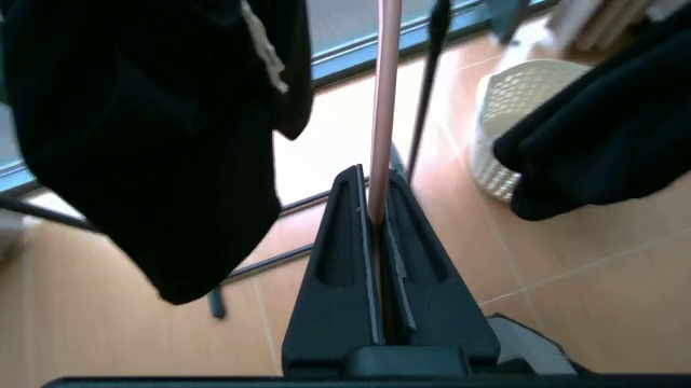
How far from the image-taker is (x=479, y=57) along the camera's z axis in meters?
1.411

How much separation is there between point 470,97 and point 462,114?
8.5cm

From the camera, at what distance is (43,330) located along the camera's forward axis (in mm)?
1285

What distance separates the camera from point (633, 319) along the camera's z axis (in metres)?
1.045

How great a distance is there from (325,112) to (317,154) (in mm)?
183

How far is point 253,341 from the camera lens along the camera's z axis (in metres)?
1.187

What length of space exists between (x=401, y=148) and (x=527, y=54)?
0.648 m

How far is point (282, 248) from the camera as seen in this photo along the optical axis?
1282 millimetres

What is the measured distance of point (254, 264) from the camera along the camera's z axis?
4.115 ft

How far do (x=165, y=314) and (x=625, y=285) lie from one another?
1.544m

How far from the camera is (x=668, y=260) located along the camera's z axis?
3.572 ft

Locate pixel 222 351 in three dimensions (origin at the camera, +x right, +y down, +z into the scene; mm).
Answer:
(-409, 538, 1187)

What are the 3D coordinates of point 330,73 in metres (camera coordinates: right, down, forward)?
(-0.046, -0.487, 1.396)

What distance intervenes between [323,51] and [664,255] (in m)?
1.364

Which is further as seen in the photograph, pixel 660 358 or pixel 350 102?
pixel 350 102

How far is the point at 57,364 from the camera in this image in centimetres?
123.9

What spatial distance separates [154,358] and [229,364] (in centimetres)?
27.8

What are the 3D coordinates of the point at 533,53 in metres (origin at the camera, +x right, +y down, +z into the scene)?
(0.768, -0.571, 1.384)

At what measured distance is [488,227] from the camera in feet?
3.896
